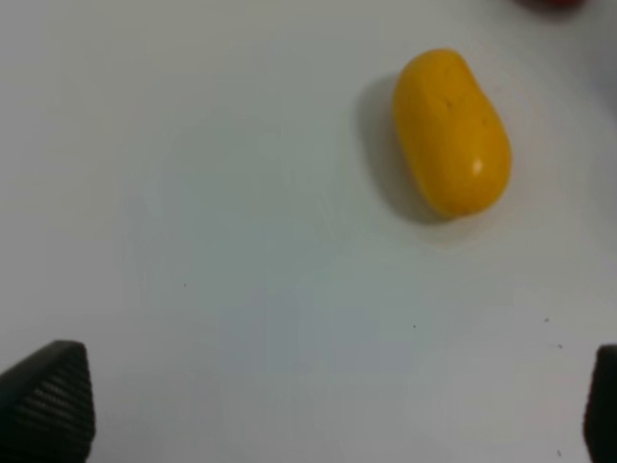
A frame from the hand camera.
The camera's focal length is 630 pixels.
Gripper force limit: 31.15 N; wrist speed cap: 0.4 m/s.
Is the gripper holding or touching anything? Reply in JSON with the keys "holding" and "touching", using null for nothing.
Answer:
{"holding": null, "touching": null}
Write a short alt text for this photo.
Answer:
A rounded, oblong yellow-orange object lies on a pale, smooth surface between the dark tips of a gripper.
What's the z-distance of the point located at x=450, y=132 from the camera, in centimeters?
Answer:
36 cm.
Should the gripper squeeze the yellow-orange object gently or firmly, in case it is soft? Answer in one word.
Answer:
Gently
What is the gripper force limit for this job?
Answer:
The gripper force limit is 31.15 N.
